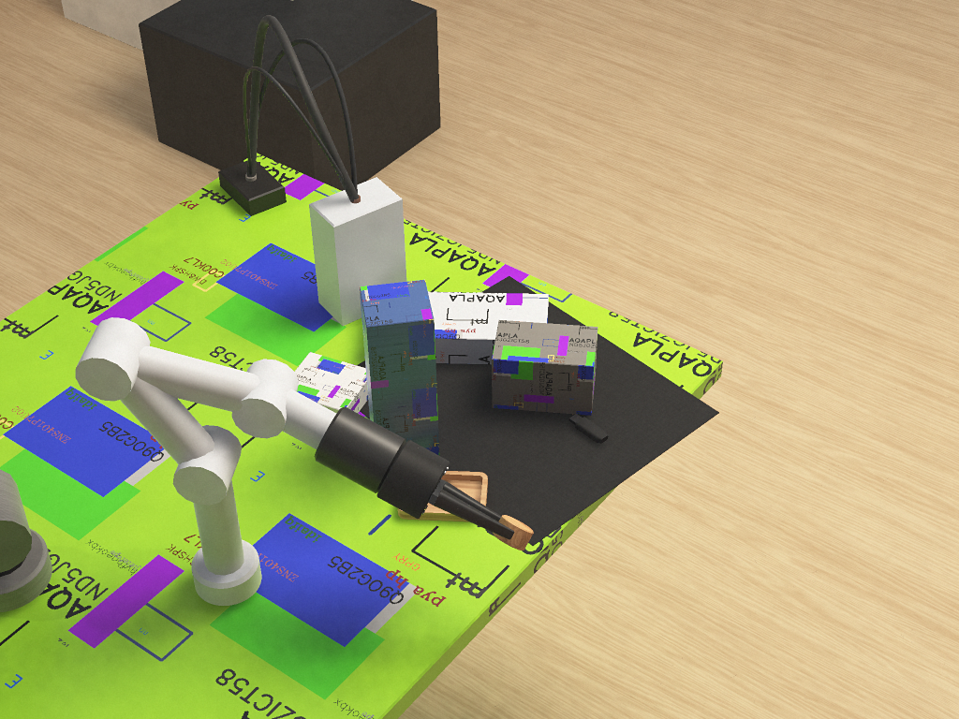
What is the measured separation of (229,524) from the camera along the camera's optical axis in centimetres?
157.5

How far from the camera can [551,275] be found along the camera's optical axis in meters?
3.086

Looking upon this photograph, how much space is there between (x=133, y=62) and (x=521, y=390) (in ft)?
7.264

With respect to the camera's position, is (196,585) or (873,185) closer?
(196,585)

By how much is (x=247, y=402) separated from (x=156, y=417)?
3.48 inches

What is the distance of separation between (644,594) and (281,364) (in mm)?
1092

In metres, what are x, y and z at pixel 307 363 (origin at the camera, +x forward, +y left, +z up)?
(1.869, 0.205, -0.005)

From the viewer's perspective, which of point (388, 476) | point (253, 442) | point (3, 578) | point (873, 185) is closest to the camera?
point (388, 476)

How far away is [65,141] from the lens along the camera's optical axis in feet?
11.374

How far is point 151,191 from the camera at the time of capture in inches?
130.68

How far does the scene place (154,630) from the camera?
5.270 ft

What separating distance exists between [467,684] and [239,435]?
0.707 m

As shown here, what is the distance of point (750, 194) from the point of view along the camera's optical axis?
10.782 feet

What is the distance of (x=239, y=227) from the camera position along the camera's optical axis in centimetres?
213.0

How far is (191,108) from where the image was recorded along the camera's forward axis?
3.311m

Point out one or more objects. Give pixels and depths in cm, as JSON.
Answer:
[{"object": "box", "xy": [401, 360], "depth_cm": 168.8}]

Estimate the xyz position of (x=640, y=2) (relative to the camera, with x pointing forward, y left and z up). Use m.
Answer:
(3.913, -0.401, 0.892)

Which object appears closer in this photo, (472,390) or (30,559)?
(30,559)
